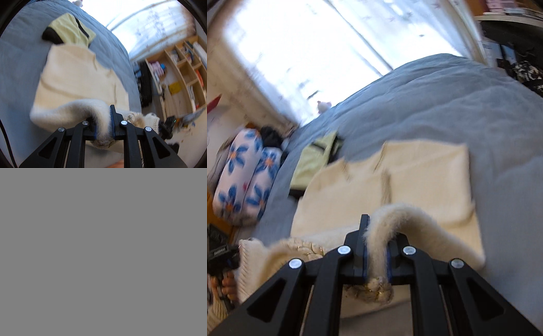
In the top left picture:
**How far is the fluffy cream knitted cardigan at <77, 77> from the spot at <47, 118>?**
approx 206 millimetres

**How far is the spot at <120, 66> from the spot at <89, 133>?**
approx 753 millimetres

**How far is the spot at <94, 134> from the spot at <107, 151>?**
approx 318 millimetres

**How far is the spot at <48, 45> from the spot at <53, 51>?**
approx 57 millimetres

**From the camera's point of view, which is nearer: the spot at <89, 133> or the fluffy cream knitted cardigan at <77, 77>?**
The spot at <89, 133> is the nearer one.

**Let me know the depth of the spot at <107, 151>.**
It's 271 millimetres away.

